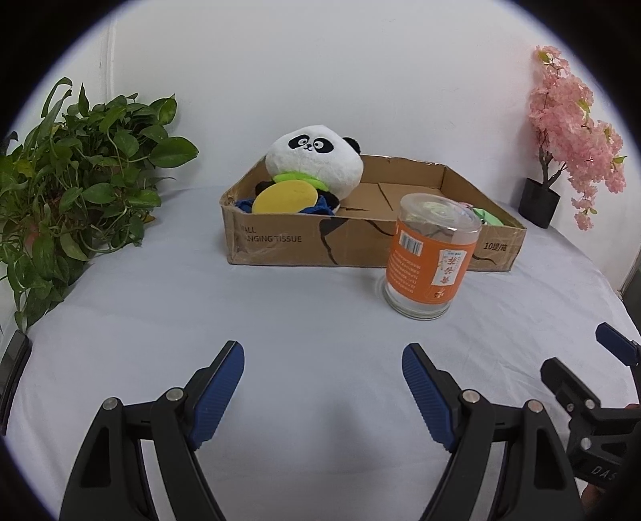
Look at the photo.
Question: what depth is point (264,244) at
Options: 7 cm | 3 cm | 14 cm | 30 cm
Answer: 30 cm

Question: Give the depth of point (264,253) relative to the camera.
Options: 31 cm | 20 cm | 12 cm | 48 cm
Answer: 31 cm

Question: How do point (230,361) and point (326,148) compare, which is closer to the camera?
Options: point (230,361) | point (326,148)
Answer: point (230,361)

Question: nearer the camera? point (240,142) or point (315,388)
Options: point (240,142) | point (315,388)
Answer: point (315,388)

